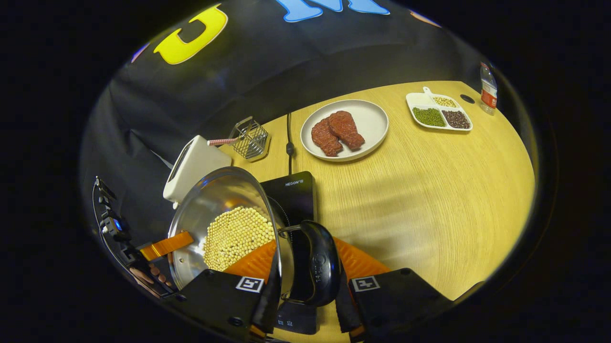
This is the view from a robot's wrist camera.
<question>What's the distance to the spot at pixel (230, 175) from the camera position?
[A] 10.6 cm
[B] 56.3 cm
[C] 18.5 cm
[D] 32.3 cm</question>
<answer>C</answer>
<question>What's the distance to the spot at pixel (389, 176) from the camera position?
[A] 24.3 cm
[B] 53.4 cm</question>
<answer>A</answer>
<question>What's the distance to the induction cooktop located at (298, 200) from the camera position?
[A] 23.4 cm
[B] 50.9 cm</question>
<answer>A</answer>
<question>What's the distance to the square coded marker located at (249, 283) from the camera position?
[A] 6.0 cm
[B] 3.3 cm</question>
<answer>A</answer>
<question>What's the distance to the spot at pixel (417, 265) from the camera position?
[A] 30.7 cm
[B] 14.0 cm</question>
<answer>B</answer>
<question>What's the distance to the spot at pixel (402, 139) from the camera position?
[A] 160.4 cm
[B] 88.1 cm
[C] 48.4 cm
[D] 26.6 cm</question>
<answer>D</answer>
